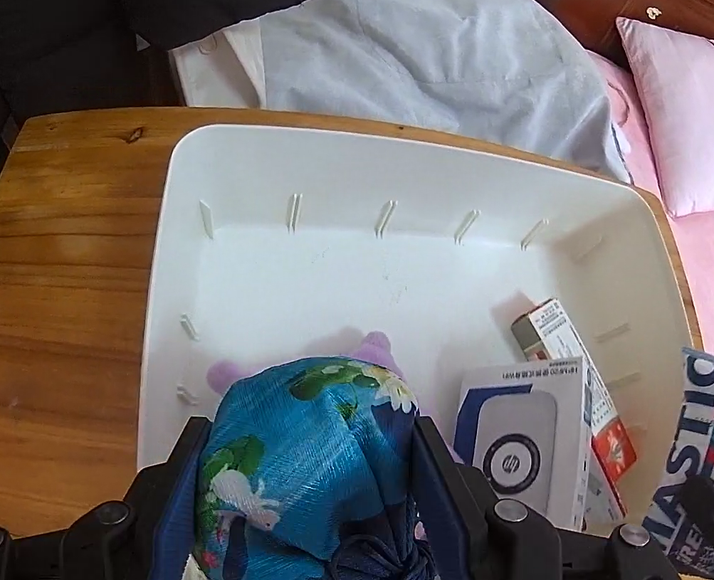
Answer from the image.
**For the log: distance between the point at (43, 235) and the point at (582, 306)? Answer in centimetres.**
Around 38.8 cm.

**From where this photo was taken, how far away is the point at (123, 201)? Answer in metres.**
Approximately 0.266 m.

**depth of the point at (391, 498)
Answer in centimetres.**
Around 9.5 cm.

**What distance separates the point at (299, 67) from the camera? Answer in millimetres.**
I'd say 428 mm.

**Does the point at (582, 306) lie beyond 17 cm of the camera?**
Yes.

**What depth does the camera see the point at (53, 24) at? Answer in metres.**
0.220 m from the camera.

